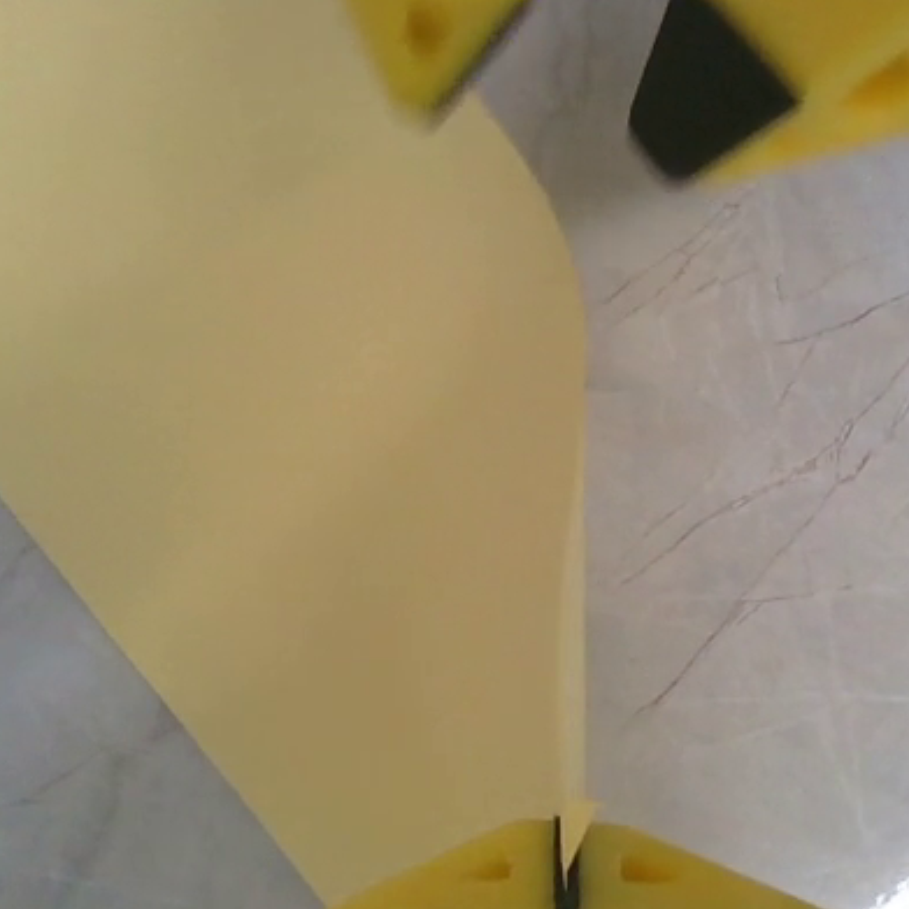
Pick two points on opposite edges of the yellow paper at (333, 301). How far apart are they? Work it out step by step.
Actual size ≈ 10.5 cm
Edge pixels: (38, 539), (514, 156)
Apparent size = sqrt((514 - 38)^2 + (539 - 156)^2) = 611 px
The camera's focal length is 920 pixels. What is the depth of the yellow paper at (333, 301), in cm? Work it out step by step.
Depth = focal length * actual size / apparent size = 920 * 10.5 / 611 = 15.8 cm
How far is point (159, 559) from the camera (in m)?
0.150
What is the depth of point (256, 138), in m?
0.159
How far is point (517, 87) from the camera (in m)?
0.166
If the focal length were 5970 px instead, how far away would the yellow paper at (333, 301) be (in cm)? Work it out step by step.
Depth = focal length * actual size / apparent size = 5970 * 10.5 / 611 = 102.6 cm
